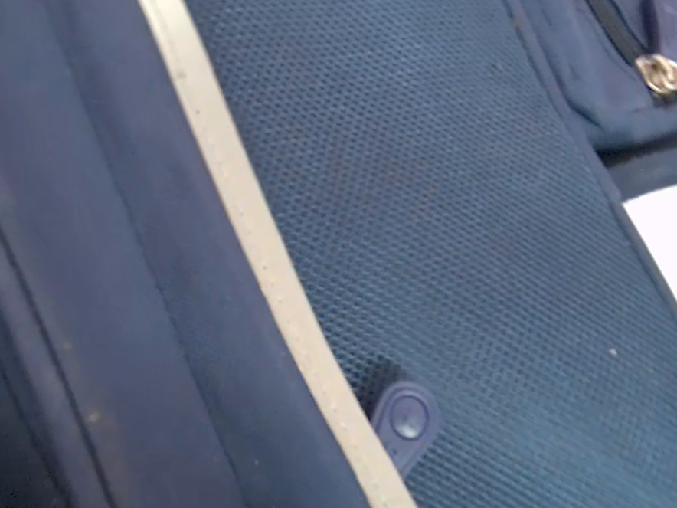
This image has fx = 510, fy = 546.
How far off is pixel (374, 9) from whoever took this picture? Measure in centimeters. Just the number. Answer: 13.3
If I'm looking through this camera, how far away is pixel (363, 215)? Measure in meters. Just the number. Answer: 0.115
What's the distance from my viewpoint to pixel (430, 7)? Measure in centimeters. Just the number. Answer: 14.5
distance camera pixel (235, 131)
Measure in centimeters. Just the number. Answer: 10.3
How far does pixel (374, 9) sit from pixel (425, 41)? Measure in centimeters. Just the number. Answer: 1.6
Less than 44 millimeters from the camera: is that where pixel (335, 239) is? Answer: no
